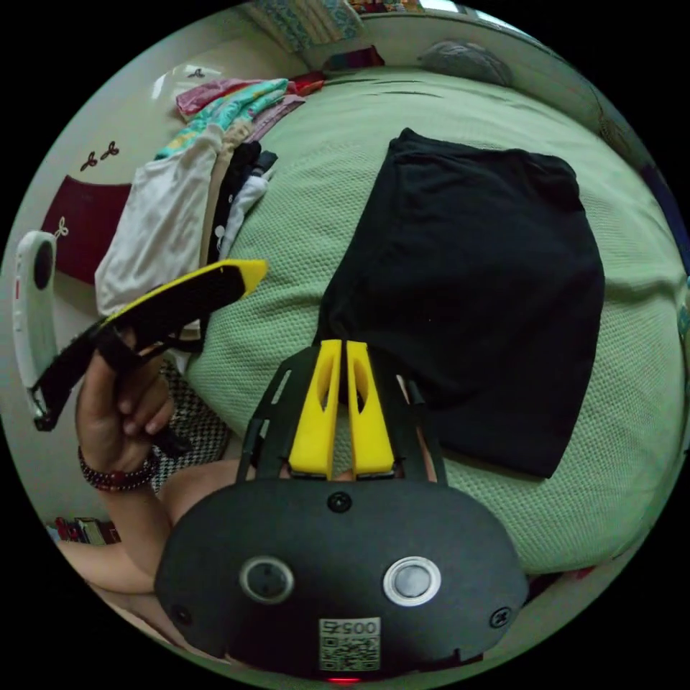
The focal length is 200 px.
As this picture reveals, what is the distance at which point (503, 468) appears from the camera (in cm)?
13.6

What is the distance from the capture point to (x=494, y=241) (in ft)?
0.52

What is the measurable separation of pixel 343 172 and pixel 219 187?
0.18 m

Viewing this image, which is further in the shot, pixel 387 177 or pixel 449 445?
pixel 387 177

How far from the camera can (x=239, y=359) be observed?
10.47 inches

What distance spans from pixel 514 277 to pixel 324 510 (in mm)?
223

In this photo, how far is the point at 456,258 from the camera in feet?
0.55

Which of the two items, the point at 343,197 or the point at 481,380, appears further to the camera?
the point at 343,197

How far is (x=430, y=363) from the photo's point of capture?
0.578ft

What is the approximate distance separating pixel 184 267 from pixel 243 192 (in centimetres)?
15.7

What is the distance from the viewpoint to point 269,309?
24.9 cm

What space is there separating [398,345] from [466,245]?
0.13 meters

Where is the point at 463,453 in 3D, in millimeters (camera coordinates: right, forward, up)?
(109, 151, -93)

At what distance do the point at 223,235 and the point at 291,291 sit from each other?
16.8 centimetres

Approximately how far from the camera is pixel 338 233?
221 mm

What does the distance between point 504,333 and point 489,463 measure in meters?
0.12

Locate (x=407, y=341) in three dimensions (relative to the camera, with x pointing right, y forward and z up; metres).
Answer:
(0.061, 0.185, 0.009)

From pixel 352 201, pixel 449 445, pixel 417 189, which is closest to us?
pixel 449 445

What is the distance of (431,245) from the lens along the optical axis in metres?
0.18

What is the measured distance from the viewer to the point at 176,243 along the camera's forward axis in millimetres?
201

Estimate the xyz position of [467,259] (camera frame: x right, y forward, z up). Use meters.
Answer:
(0.120, 0.163, 0.089)

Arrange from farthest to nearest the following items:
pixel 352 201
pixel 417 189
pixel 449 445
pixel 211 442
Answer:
pixel 211 442, pixel 352 201, pixel 417 189, pixel 449 445
